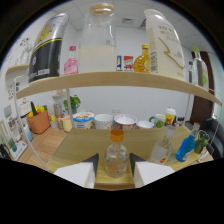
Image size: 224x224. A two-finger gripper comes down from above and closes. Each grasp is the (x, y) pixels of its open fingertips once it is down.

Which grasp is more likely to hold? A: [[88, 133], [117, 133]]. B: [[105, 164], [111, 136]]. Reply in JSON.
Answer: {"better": "B", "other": "misses"}

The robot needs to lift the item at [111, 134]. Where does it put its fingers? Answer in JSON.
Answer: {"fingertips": [[102, 149], [131, 150]]}

